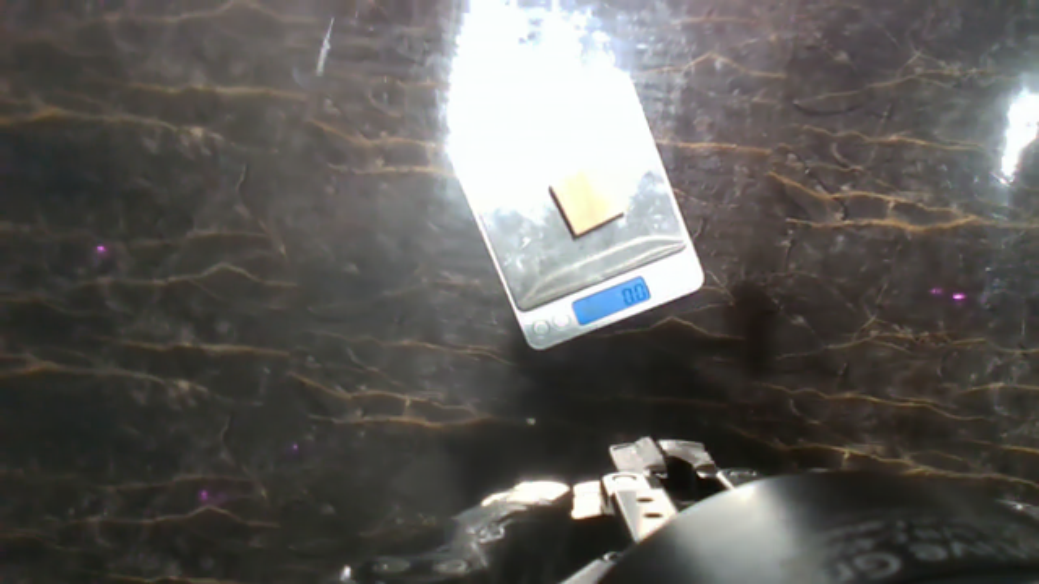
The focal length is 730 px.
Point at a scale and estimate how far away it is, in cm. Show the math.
Location: (554, 154)
Edge pixels: (465, 193), (647, 123)
Size in pixels = √((647 - 465)² + (193 - 123)²) = 195 px
Physical size ≈ 10.7 cm
Distance from the camera = focal length × physical size / size in pixels = 730 × 10.7 / 195 = 40.1 cm
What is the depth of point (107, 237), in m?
0.42
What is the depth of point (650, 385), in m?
0.42
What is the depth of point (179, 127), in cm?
41.0
